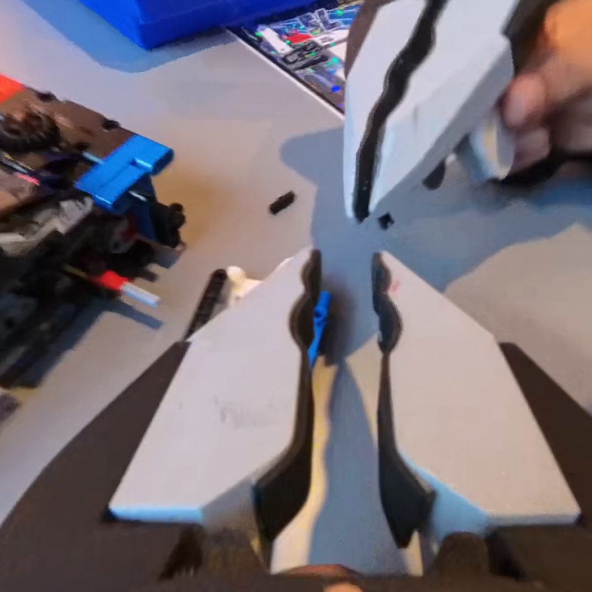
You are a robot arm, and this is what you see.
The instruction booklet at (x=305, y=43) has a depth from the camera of 0.34 m.
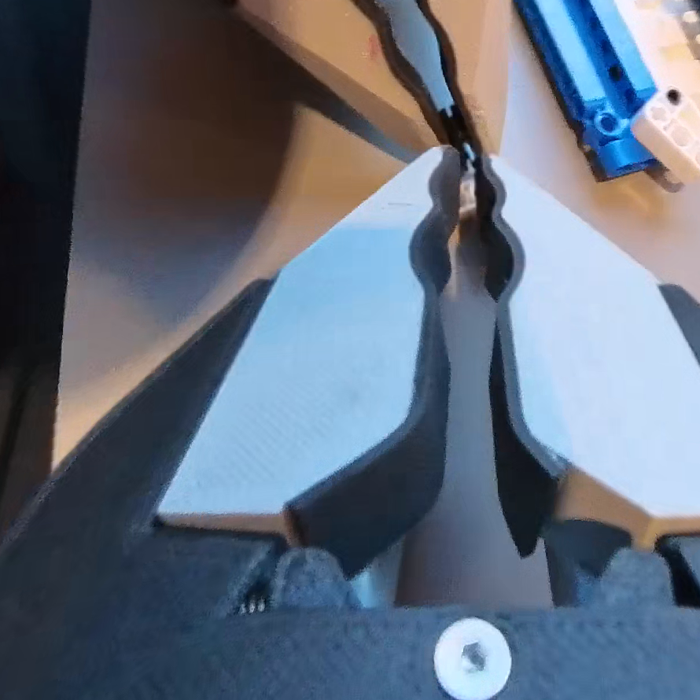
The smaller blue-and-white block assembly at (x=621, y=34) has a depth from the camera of 0.15 m.
